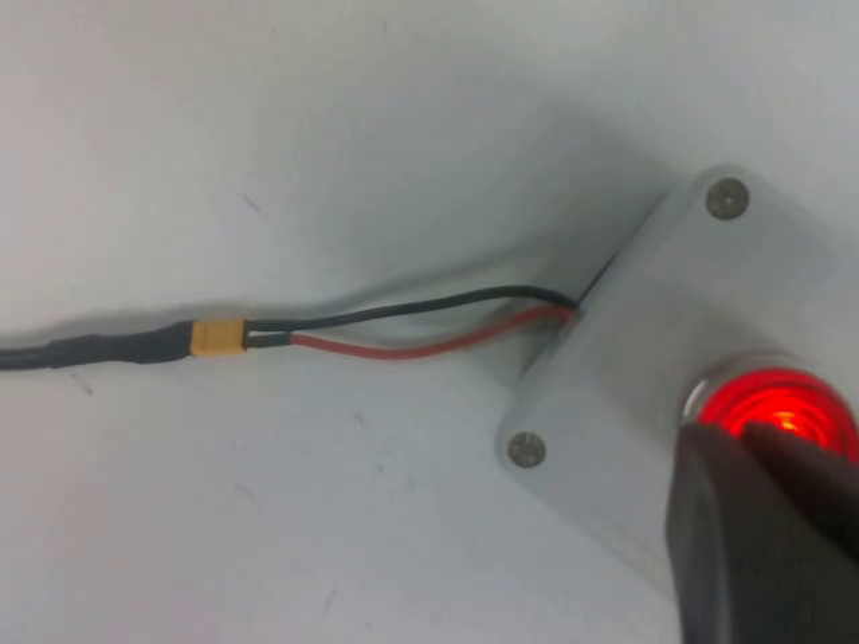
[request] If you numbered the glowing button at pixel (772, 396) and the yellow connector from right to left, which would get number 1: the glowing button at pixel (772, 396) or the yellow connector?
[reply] the glowing button
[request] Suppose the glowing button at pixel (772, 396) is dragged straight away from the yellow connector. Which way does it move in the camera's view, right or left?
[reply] right
